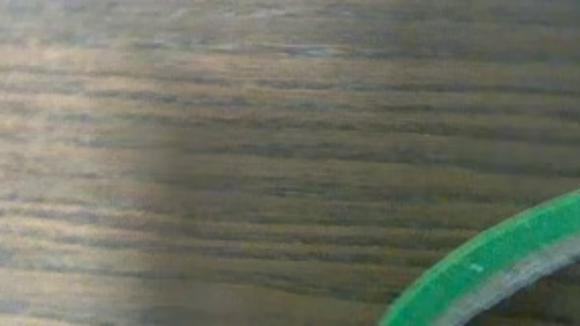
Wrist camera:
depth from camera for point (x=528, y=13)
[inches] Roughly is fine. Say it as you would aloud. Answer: Five inches.
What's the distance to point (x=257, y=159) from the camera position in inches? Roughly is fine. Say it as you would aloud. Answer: Five inches.
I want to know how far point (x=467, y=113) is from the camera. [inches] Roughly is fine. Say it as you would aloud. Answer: Five inches.
